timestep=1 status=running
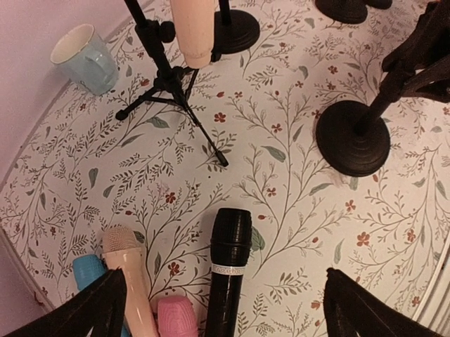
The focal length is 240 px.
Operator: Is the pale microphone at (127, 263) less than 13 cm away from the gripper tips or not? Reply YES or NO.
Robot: NO.
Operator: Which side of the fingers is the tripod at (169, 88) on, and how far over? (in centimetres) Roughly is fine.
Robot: Approximately 6 cm to the left.
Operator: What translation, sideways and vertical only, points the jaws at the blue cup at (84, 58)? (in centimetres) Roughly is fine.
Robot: About 20 cm to the left and 10 cm up.
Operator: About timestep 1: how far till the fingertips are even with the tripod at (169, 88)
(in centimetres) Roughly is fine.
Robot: 22 cm or so.
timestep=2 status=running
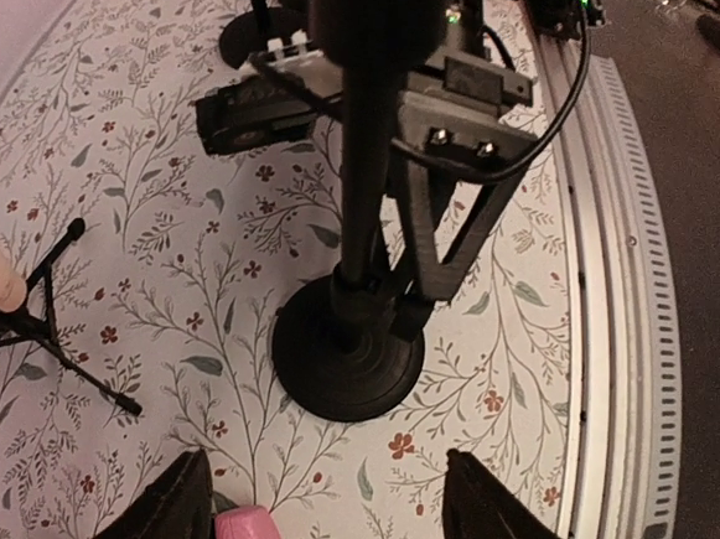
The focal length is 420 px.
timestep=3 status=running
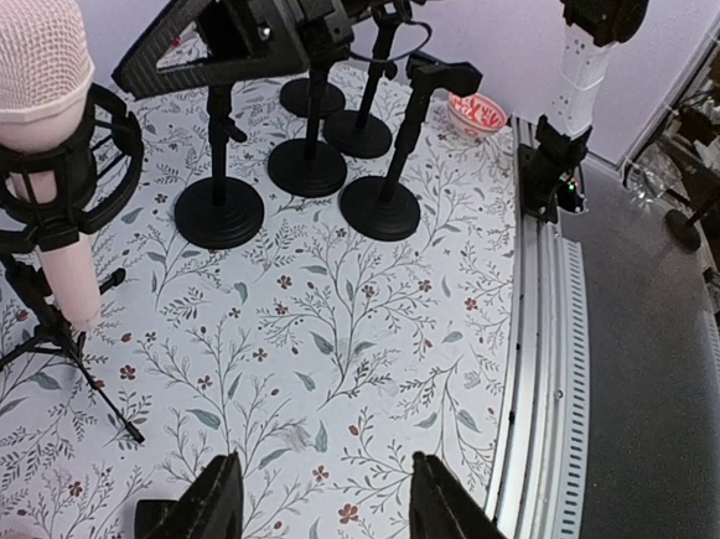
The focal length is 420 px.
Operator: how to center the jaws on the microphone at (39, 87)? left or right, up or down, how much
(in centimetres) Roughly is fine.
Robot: The move is 10 cm to the left and 9 cm up.
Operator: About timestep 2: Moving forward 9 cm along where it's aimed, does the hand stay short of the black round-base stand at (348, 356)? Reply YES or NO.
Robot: YES.
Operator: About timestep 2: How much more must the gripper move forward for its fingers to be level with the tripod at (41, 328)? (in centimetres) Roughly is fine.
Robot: 18 cm ahead.
